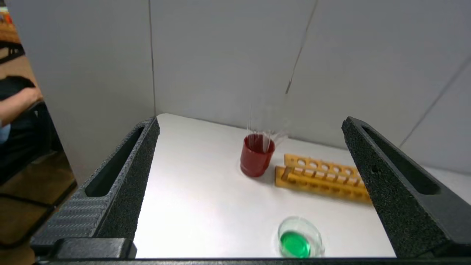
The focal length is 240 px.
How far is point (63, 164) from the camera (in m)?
1.597
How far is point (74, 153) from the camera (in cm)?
104.8
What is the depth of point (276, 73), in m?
0.664
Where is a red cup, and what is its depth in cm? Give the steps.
Location: (255, 159)
Endpoints: (253, 177), (261, 134)
Apparent size = √((261 - 253)² + (177 - 134)²) = 44 px
Actual size ≈ 11.3 cm
Depth = focal length · actual size / apparent size = 240 · 11.3 / 44 = 61.6 cm
